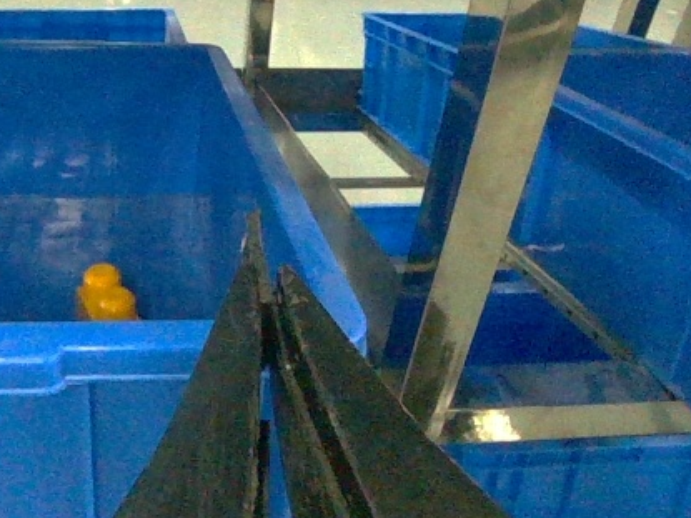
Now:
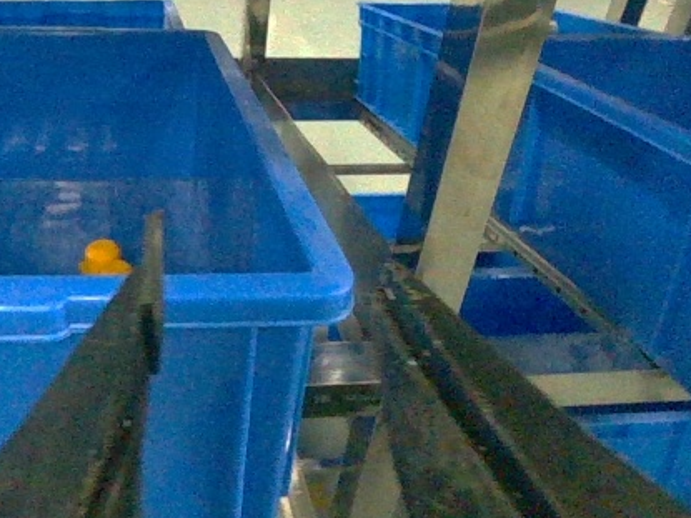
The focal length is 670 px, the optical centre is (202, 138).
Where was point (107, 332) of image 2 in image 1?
on the gripper
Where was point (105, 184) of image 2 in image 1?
[105, 200]
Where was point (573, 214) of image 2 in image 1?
[585, 235]
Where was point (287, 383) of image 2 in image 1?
hidden
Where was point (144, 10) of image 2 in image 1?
[145, 20]
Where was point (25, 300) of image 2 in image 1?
[19, 351]
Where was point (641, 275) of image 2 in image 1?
[658, 302]
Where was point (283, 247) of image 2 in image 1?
hidden
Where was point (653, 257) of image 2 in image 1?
[670, 284]
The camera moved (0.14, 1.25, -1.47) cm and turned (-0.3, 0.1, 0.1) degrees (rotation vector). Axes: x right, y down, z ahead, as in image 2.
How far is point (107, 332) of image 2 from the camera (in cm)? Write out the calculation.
Same point in image 1: it moves with the camera, so can't triangulate
Depth ≈ 8.2 cm
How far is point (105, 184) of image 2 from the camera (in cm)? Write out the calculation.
Same point in image 1: (105, 200)
Lens distortion: small
With the camera's turn undone = (105, 200) rotated by (0.3, -0.1, -0.1) degrees = (104, 197)
Disparity in y = 197 - 184 = 13 px
Pixels from centre = 197 - 138 = 59 px
Depth = (focal length × move down - pixels from centre × move ahead) / disparity = (670 × 1.25 - 59 × (-1.47)) / 13 = (837.5 - (-86.73)) / 13 = 924.23 / 13 = 71.1 cm
